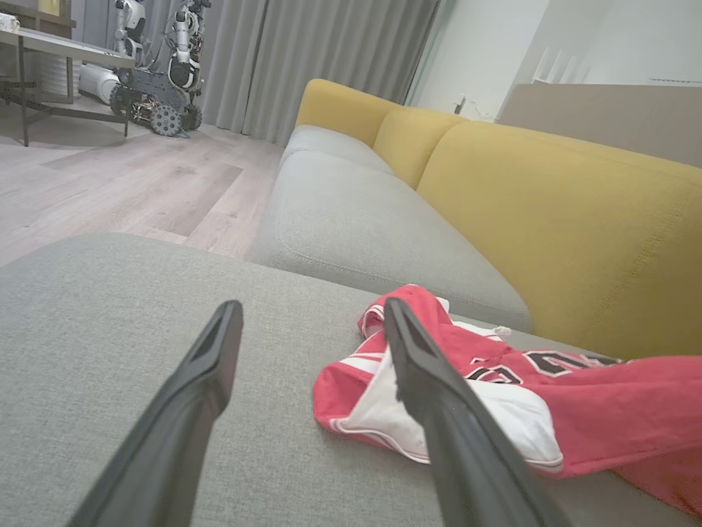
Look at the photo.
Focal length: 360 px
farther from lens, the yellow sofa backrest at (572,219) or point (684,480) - the yellow sofa backrest at (572,219)
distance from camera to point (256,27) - 3.107m
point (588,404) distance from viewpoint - 0.261m
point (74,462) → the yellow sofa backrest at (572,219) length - 0.886m
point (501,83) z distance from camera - 1.868m
